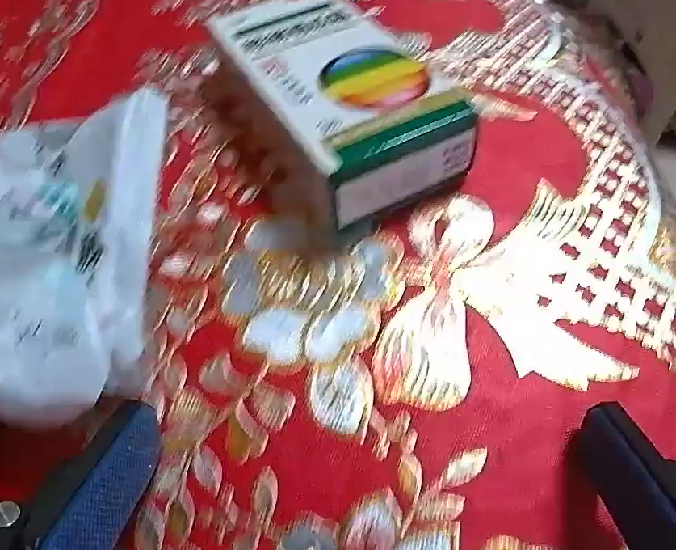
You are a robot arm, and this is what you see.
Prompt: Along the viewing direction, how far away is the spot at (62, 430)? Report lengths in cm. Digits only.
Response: 11.6

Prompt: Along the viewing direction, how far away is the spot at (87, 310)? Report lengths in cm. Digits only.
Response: 10.2

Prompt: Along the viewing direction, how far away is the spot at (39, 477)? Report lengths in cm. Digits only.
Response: 10.9

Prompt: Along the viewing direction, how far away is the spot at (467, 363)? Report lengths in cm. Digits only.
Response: 12.3

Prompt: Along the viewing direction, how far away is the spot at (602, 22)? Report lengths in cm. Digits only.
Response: 75.5

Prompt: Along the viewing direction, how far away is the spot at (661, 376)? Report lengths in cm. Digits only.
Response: 11.6

